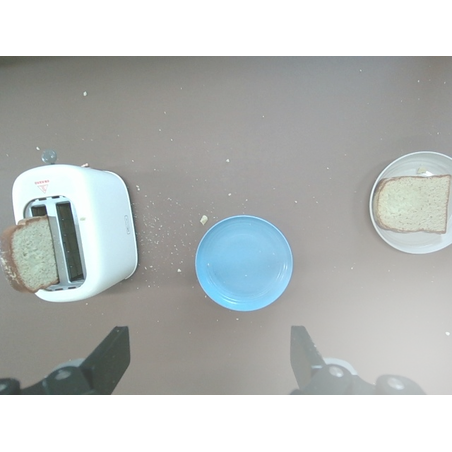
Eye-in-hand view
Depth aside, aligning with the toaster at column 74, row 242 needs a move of 9.5in left and 0.6in up.
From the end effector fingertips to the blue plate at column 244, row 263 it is 16.2in.
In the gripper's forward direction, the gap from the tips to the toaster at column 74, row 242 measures 11.0in.
